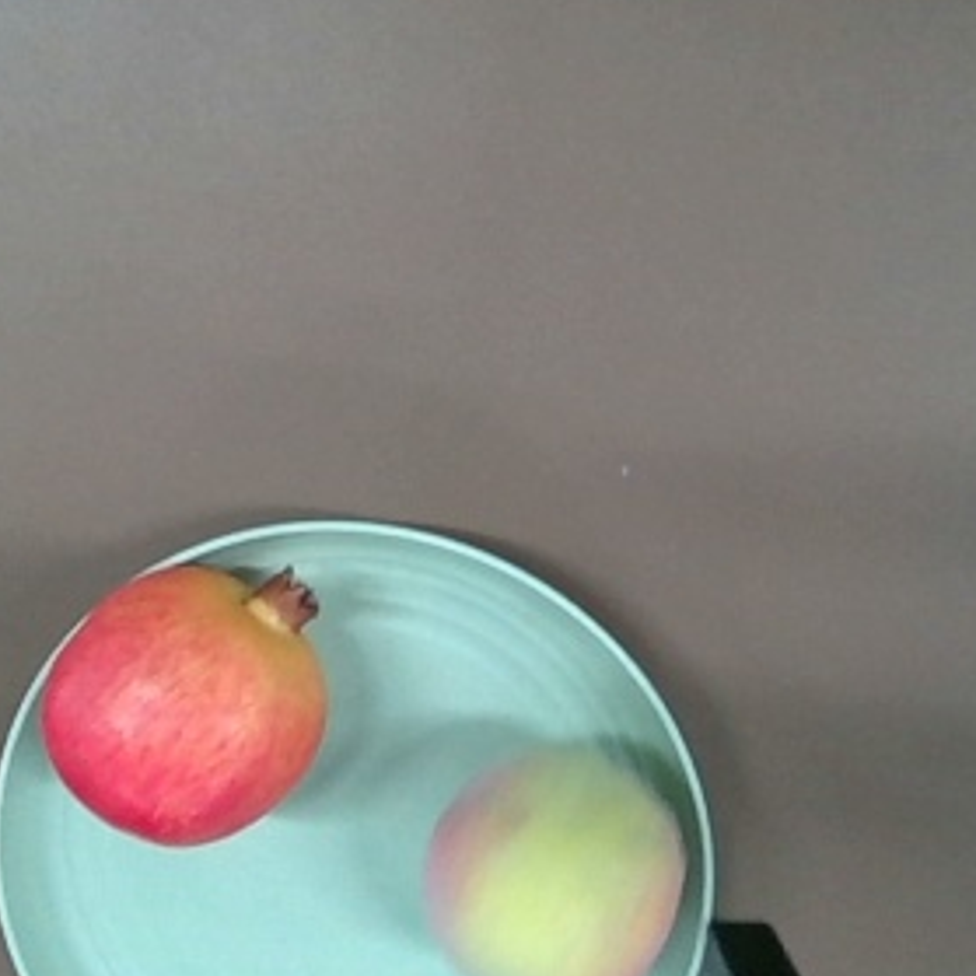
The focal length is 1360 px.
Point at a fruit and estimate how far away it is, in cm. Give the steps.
Location: (183, 704)
Edges: (43, 704), (323, 704)
Size in pixels = 323 - 43 = 280 px
Actual size ~ 7.8 cm
Distance = focal length * actual size / size in pixels = 1360 * 7.8 / 280 = 37.9 cm
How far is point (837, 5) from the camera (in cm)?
38.4
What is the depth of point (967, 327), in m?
0.40
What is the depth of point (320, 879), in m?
0.44
